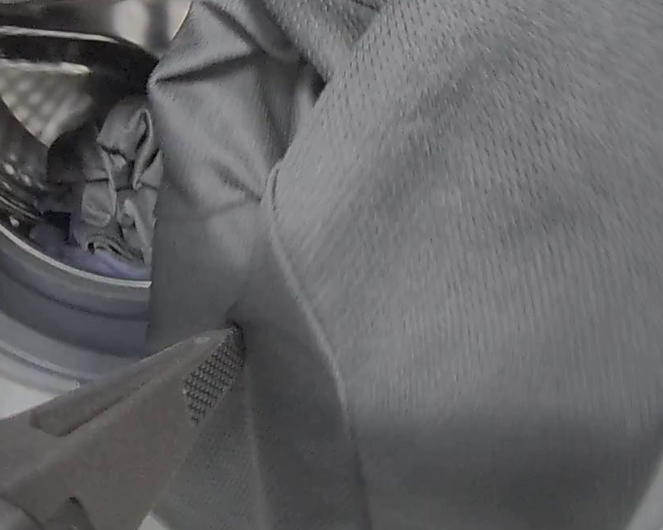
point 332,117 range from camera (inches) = 3.1
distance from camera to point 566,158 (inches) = 2.4
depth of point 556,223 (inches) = 2.6
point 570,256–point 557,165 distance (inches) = 0.6
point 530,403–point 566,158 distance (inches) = 1.7
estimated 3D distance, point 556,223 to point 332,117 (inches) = 1.8
